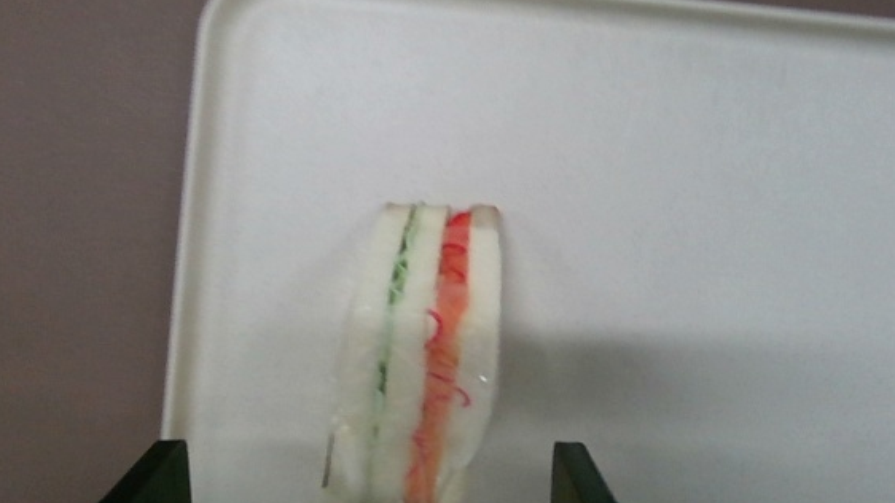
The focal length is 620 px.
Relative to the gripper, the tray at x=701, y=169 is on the right.
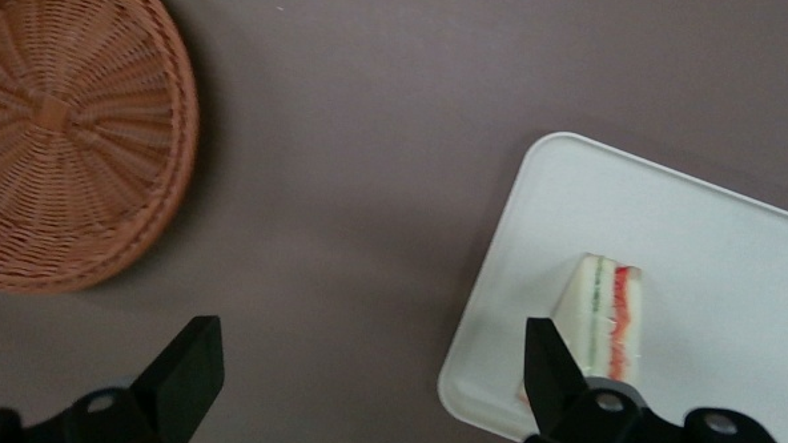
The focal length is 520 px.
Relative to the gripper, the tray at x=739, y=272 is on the right.
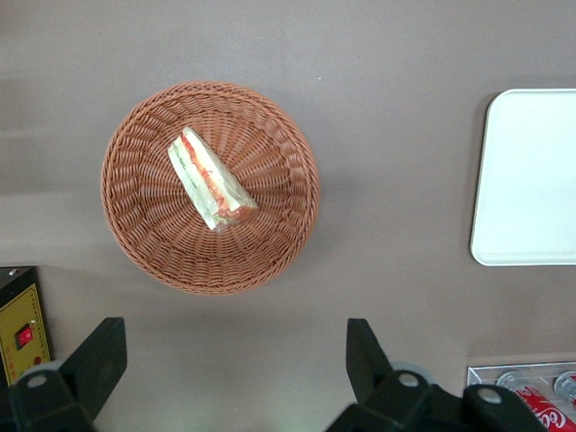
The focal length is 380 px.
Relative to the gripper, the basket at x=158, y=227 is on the left.
